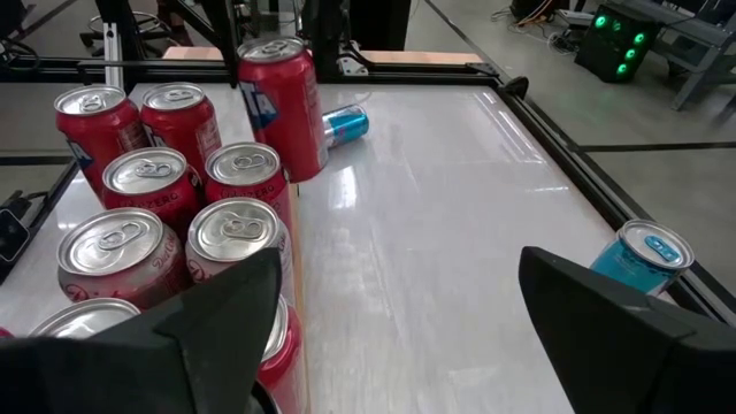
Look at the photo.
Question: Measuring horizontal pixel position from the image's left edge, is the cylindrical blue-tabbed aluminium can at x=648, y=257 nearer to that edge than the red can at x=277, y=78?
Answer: no

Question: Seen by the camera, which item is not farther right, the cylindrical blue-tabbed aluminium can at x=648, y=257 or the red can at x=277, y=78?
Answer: the red can

